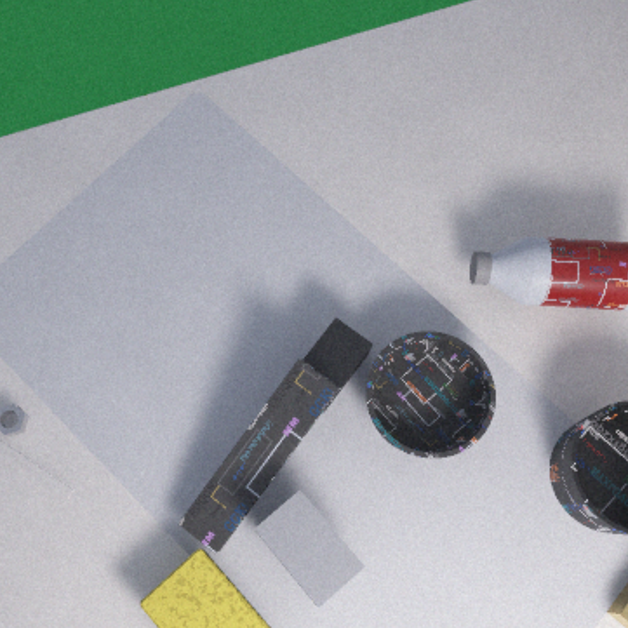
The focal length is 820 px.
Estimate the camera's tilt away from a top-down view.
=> about 17 deg
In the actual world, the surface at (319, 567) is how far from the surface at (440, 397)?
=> about 7.9 inches
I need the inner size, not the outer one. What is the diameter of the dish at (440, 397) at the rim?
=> about 4.0 inches
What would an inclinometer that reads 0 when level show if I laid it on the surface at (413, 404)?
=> about 0 deg
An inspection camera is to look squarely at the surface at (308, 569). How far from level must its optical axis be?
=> about 90 deg
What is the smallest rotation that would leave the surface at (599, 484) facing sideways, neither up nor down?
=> about 90 deg
